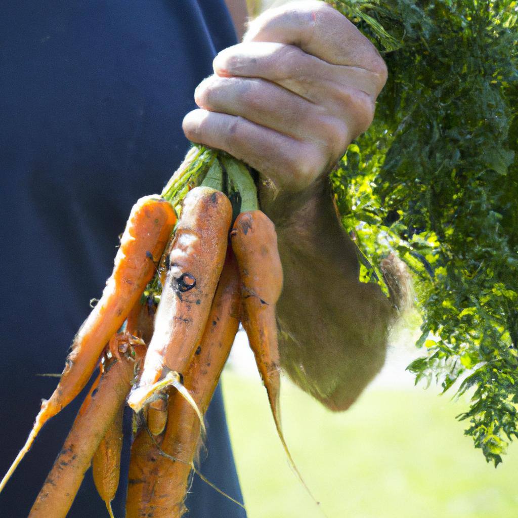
Input: depth from camera for the orange carrot near (261, 303)
Measure in cm. Digits only.
Output: 47.2
Input: Figure out the length of the orange carrot near (261, 303). Measure in cm. Digits only.
Output: 16.0
